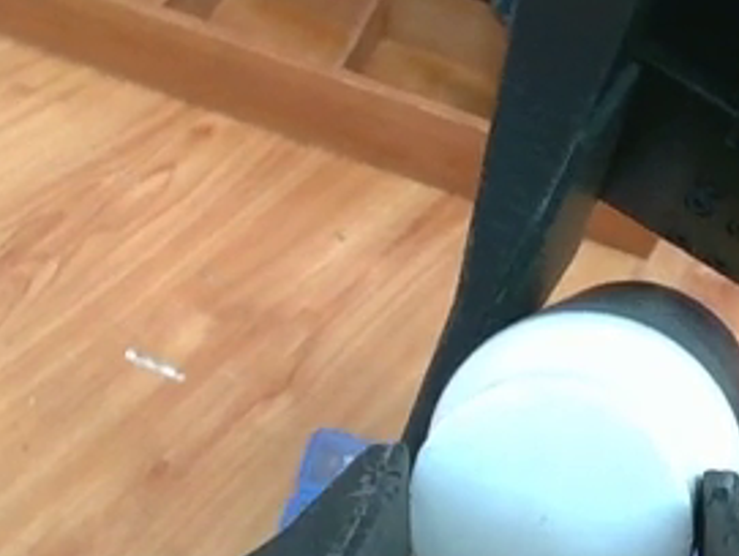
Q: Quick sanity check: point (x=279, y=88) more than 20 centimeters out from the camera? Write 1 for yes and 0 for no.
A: 1
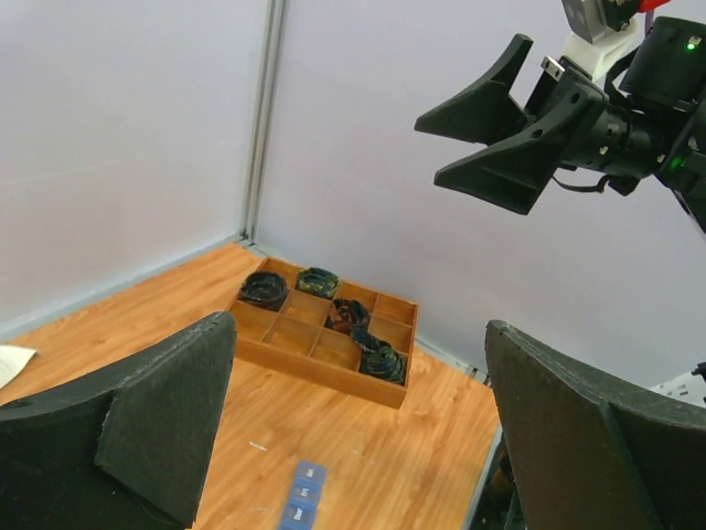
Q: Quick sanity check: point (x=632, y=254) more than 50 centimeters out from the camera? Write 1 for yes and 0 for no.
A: 1
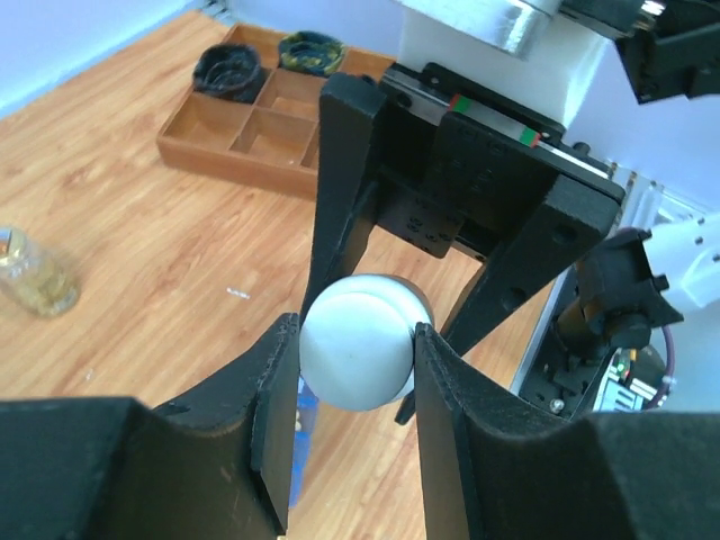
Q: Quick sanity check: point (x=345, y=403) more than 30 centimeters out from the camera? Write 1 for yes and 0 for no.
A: 0
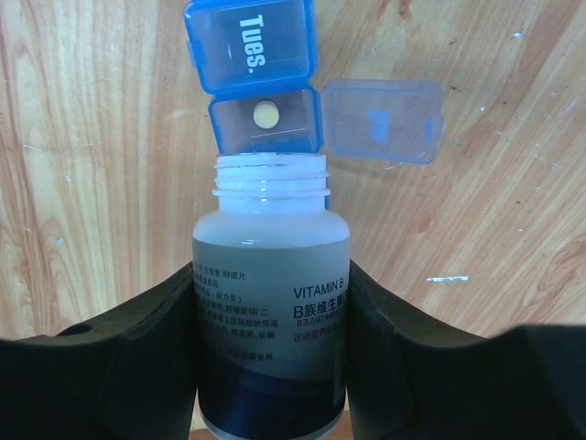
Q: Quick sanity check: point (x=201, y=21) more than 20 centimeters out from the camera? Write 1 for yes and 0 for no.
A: 0
